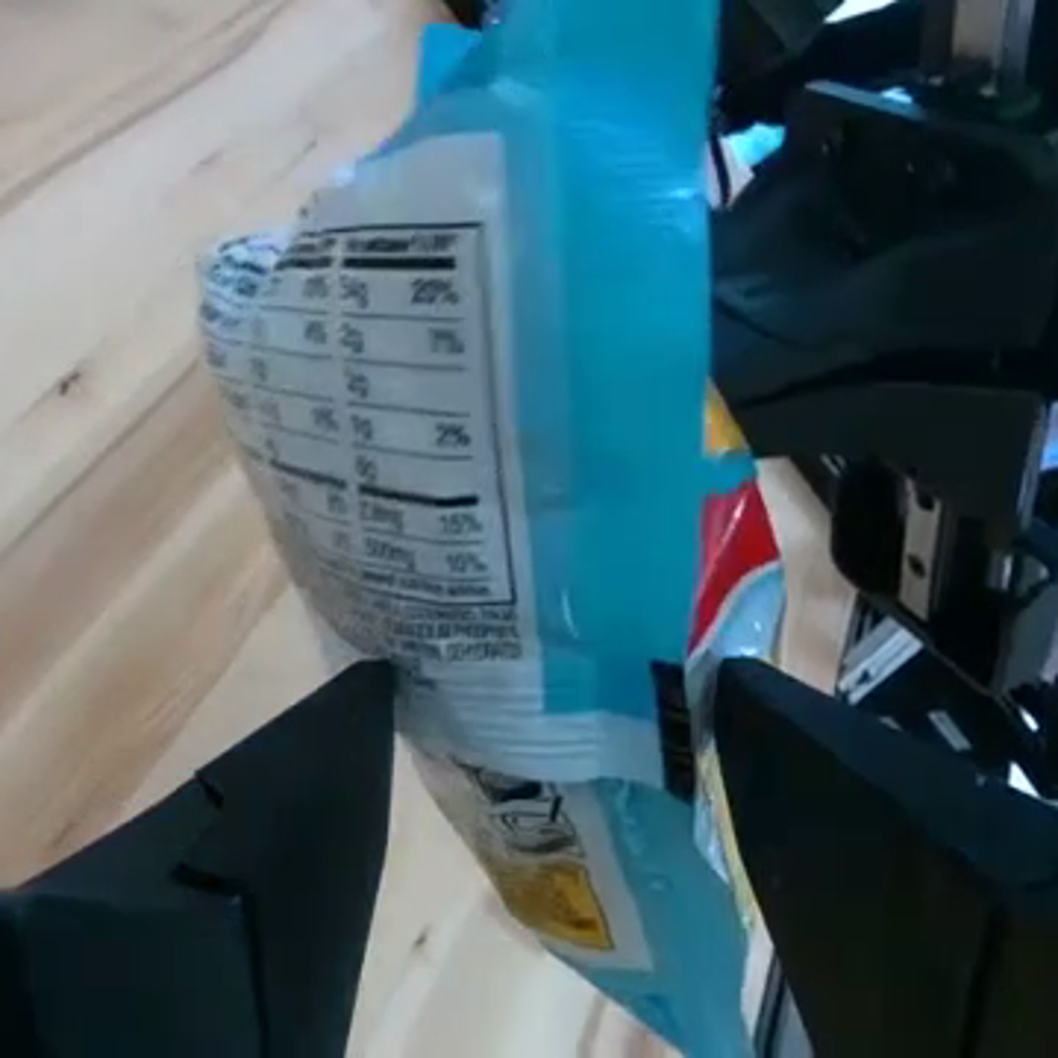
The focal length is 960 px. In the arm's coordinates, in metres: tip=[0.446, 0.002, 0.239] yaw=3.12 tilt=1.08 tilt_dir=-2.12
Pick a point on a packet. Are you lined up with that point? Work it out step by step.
Packet: pixel (501, 468)
Spot straight below the gripper: (555, 705)
Error right in the picture ≈ -0.025 m
Error up in the picture ≈ 0.013 m
Picture right, in the arm's axes = (cos(yaw), sin(yaw)) = (cos(3.12), sin(3.12)) = (-1.000, 0.022)
Picture up, in the arm's axes = (-sin(yaw), cos(yaw)) = (-0.022, -1.000)
Move = error right × picture right + error up × picture up = -0.025 × (-1.000, 0.022) + 0.013 × (-0.022, -1.000) = (0.025, -0.014) m
Target = tip + move = (0.446, 0.002) + (0.025, -0.014) = (0.471, -0.012) m
Length of the move = √(0.025² + (-0.014)²) = 0.029 m
Lined up (within 0.02 m)? 0.029 ≥ 0.02, so no
